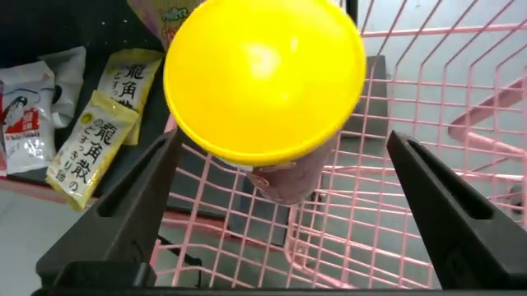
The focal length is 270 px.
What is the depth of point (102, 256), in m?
0.063
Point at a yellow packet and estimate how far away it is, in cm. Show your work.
Location: (79, 165)
Edge pixels: (62, 193), (116, 103)
Size in pixels = √((116 − 62)² + (193 − 103)²) = 105 px
True size ≈ 18.5 cm
Distance = focal length × true size / size in pixels = 270 × 18.5 / 105 = 47.6 cm
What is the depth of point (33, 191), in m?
0.548
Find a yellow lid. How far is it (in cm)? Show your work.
Location: (266, 62)
Edge pixels: (164, 83), (362, 83)
Size in pixels = 362 − 164 = 198 px
True size ≈ 6.6 cm
Distance = focal length × true size / size in pixels = 270 × 6.6 / 198 = 9.0 cm
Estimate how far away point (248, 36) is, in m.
0.090
